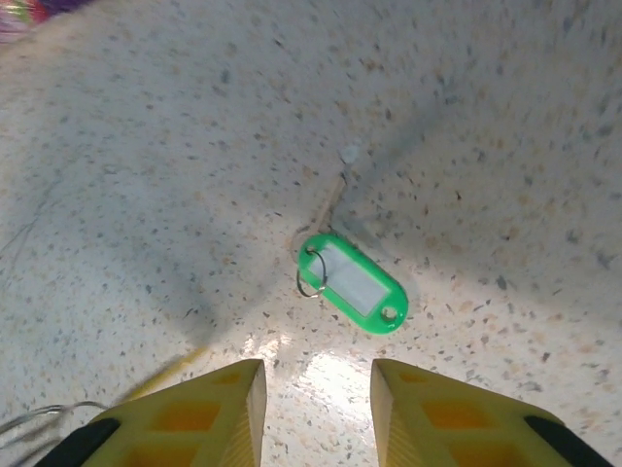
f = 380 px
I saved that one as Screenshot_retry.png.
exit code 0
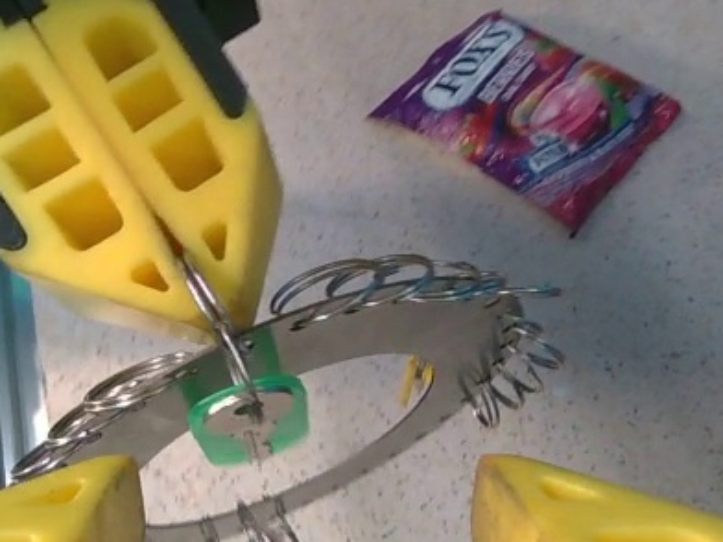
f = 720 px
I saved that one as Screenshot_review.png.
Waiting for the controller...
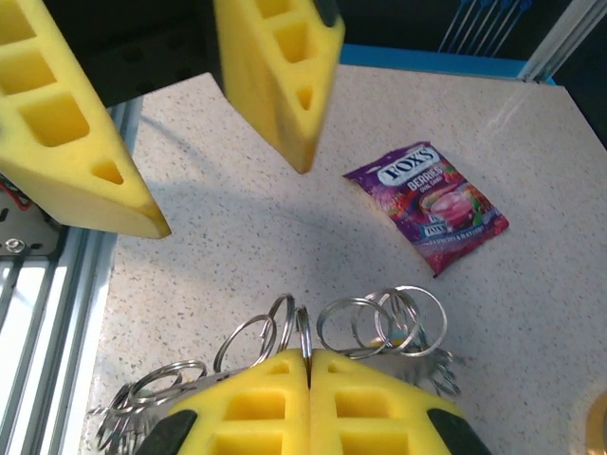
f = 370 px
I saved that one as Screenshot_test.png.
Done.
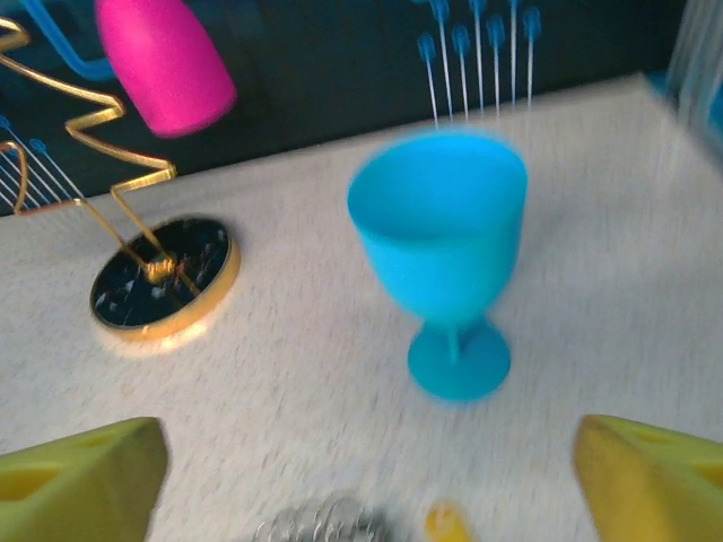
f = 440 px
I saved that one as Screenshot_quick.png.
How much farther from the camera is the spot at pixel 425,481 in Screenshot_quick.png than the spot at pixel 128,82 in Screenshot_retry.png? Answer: 10.2 cm
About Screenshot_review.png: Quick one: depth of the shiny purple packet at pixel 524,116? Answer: 48.0 cm
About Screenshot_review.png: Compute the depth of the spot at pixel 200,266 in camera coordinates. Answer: 12.1 cm
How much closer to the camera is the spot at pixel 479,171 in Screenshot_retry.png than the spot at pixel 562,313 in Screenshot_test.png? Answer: 28.5 cm
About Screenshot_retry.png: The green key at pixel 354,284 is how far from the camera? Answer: 14.9 cm
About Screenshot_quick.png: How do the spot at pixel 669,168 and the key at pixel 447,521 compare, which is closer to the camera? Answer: The key at pixel 447,521
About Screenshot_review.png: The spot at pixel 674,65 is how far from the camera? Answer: 54.1 cm
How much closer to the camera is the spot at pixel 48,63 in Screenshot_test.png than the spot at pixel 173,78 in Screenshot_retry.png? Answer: 8.9 cm
